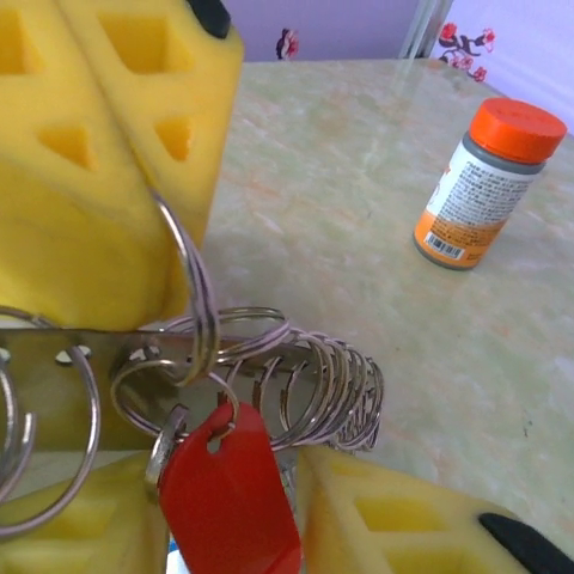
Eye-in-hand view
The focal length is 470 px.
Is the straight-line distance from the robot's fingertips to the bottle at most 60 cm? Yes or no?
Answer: Yes
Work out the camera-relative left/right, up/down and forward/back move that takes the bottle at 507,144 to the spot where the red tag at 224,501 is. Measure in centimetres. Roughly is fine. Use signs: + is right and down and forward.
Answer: -17, 12, -20
